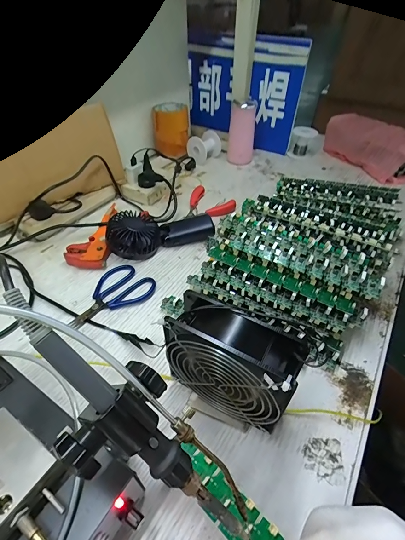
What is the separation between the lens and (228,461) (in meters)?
0.283

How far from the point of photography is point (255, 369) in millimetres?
223

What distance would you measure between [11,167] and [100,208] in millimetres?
159

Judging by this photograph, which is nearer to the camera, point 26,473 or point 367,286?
point 26,473

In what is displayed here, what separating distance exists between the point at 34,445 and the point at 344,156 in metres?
0.802

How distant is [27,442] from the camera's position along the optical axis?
0.211 metres

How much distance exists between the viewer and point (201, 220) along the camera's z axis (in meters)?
0.517

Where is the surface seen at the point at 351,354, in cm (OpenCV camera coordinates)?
(18.5, 10.5, 36.4)

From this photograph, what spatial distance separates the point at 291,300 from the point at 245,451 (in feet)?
0.578

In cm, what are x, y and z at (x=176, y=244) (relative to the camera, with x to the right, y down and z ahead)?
(-4.5, -4.4, 50.5)

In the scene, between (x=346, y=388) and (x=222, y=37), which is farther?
(x=222, y=37)

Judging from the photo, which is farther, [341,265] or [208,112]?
[208,112]

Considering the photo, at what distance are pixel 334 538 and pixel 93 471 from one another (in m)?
0.164

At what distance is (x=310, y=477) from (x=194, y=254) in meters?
0.332

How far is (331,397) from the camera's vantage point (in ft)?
1.080

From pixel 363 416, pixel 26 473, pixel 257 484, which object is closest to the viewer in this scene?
pixel 26 473

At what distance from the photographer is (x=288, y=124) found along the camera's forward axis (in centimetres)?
70.4

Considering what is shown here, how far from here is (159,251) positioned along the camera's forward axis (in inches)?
19.63

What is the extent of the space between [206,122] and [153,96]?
16.9cm

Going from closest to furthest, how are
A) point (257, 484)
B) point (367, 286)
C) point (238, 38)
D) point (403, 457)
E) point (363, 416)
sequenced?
point (257, 484) → point (363, 416) → point (367, 286) → point (238, 38) → point (403, 457)

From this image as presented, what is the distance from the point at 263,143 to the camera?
30.42 inches

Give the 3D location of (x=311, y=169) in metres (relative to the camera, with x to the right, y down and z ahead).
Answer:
(0.265, -0.242, 0.713)

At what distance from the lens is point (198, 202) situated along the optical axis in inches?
23.95
